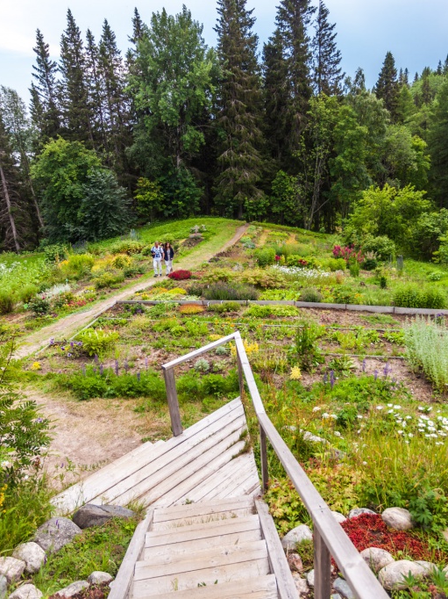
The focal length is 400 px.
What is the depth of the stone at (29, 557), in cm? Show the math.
Edges: (17, 546), (39, 569)
Physical size ≈ 24.3 cm
Apparent size = √((39 − 17)² + (569 − 546)²) = 32 px
Depth = focal length × physical size ÷ apparent size = 400 × 24.3 ÷ 32 = 303.8 cm
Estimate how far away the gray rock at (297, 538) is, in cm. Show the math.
Edges: (282, 545), (311, 530)
Physical size ≈ 26.4 cm
Apparent size = √((311 − 282)² + (545 − 530)²) = 33 px
Depth = focal length × physical size ÷ apparent size = 400 × 26.4 ÷ 33 = 320.0 cm
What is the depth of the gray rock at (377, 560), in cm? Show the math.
Edges: (364, 549), (379, 571)
Physical size ≈ 18.4 cm
Apparent size = √((379 − 364)² + (571 − 549)²) = 27 px
Depth = focal length × physical size ÷ apparent size = 400 × 18.4 ÷ 27 = 272.6 cm
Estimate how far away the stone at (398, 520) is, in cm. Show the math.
Edges: (381, 518), (412, 518)
Physical size ≈ 24.7 cm
Apparent size = 412 − 381 = 31 px
Depth = focal length × physical size ÷ apparent size = 400 × 24.7 ÷ 31 = 318.7 cm
